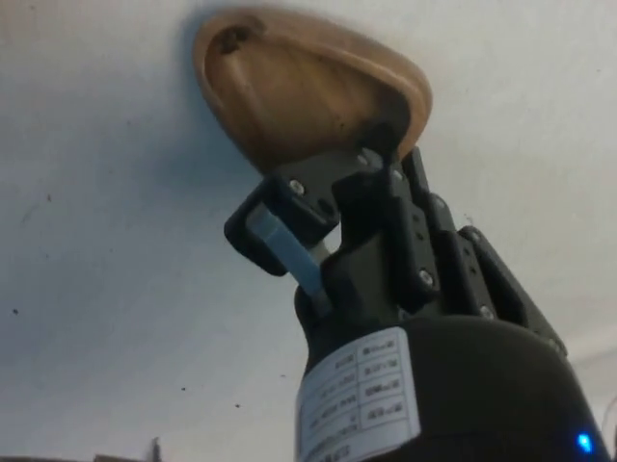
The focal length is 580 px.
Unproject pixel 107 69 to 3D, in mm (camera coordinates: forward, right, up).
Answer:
(238, -82, 69)

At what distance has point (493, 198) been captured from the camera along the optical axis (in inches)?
13.05

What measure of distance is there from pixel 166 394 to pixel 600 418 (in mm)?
413

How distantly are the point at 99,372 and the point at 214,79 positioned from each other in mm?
212

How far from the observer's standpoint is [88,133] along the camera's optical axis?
255mm

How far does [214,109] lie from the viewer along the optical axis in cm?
25.0

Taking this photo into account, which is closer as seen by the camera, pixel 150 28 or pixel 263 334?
pixel 150 28

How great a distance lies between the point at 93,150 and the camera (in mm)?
261

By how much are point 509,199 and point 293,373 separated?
0.609 ft

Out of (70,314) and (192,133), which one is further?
(70,314)

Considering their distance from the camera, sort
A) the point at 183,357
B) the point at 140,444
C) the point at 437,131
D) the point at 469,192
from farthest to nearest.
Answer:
the point at 140,444
the point at 183,357
the point at 469,192
the point at 437,131

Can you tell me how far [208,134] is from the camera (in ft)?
0.876

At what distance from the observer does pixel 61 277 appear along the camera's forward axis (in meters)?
0.307

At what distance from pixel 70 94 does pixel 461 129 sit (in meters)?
0.181

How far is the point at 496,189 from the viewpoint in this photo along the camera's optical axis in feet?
1.072

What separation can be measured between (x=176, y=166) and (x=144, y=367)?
0.505ft

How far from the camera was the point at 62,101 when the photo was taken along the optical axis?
9.57 inches

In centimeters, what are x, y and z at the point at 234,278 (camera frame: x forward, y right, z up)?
(33.3, -4.3, -2.1)

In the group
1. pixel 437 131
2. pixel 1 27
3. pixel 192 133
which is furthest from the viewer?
pixel 437 131

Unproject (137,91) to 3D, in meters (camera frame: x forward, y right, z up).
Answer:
(0.247, -0.072, 0.063)

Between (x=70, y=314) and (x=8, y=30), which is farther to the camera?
(x=70, y=314)

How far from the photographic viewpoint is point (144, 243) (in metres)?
0.303

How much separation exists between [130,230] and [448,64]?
0.566ft
